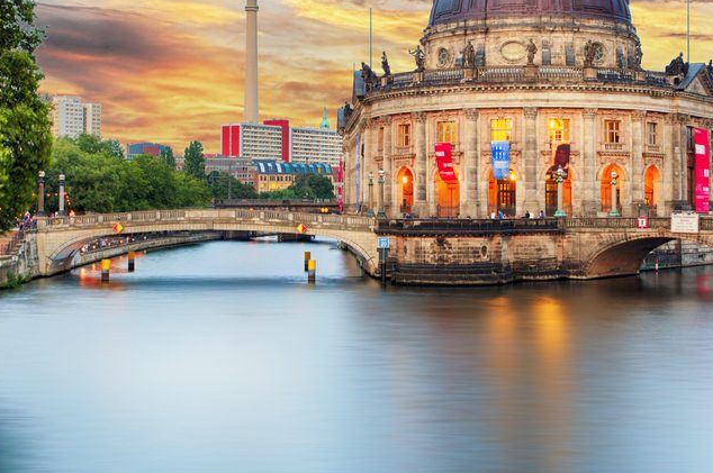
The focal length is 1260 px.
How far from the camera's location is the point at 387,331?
6354cm

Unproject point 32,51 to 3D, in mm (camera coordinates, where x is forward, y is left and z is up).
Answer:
(63523, 15995, 9216)

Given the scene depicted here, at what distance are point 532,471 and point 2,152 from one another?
2547 centimetres

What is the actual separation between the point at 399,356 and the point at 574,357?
24.8 ft

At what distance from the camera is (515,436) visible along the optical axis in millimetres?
38602

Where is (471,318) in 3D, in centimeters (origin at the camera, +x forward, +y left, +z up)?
(6910, -634, -449)

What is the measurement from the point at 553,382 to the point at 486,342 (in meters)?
11.5

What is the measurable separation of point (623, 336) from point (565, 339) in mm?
3341

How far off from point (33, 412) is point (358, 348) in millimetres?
18410

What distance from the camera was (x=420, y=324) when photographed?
66.5m

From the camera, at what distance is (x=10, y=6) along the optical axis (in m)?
60.1

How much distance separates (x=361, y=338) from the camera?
201 feet

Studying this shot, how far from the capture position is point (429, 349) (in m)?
56.9

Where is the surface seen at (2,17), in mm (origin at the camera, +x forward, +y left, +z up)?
(59448, 16315, 10183)

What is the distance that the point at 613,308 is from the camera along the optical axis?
75010 mm

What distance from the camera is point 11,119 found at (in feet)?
189

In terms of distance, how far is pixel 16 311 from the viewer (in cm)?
7369
